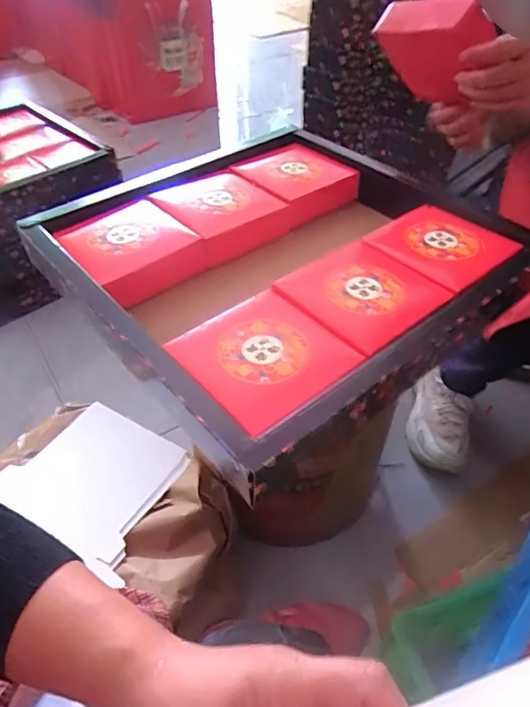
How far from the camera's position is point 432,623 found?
45.9 cm

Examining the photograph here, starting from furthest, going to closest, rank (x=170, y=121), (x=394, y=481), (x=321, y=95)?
1. (x=170, y=121)
2. (x=321, y=95)
3. (x=394, y=481)

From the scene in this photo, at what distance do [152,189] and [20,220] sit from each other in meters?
0.164

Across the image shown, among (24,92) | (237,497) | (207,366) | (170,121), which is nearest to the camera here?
(207,366)

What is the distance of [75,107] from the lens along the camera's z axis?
2181mm

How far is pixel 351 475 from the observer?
25.34 inches

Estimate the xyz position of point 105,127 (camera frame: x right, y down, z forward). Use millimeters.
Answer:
(-653, -927, 2029)

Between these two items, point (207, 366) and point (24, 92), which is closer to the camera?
point (207, 366)

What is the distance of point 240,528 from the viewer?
2.349 feet

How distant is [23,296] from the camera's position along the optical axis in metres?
1.130

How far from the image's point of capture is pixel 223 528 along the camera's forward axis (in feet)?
2.151

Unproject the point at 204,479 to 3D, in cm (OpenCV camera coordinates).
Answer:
(-8.5, 17.5, 68.8)

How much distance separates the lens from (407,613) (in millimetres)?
473

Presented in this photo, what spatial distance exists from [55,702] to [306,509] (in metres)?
0.417

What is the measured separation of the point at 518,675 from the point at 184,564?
1.337 ft

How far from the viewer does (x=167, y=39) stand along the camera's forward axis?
6.645ft

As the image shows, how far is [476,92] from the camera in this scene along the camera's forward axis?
24.36 inches

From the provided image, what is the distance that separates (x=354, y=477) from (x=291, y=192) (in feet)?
1.265

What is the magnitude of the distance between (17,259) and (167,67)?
1473 mm

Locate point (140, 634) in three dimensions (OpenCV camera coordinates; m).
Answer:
(-0.063, 0.143, 0.251)

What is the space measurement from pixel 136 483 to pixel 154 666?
1.704 feet

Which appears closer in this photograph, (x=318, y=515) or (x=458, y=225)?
(x=458, y=225)

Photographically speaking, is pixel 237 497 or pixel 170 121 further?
pixel 170 121
